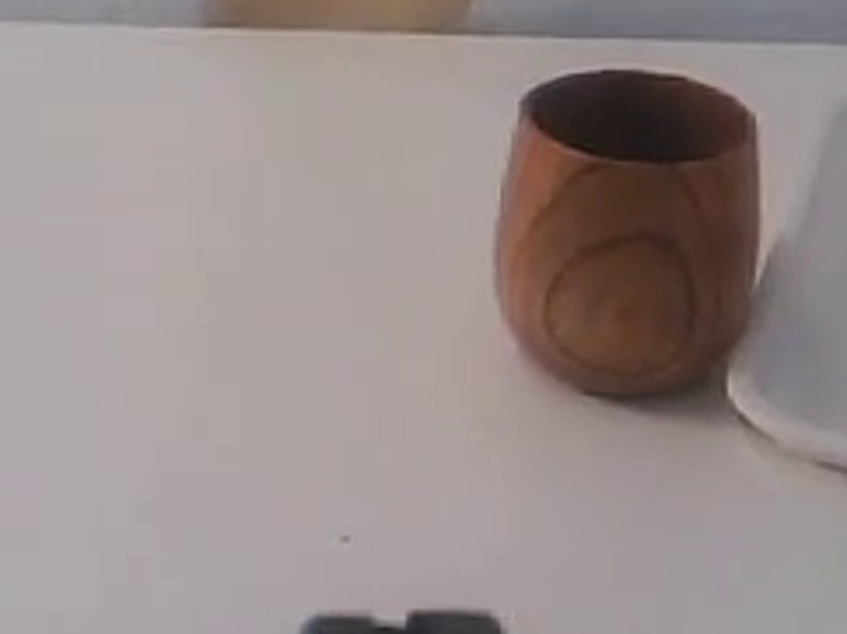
Where along the depth axis is the wooden cup at pixel x=624, y=225, counting from the camera?

about 39.4 cm

What width must the gripper clear to close on the wooden cup at pixel x=624, y=225?

about 6.1 cm

What is the length of the wooden cup at pixel x=624, y=225 at its widest or tallest, whichever is longer?

about 8.7 cm

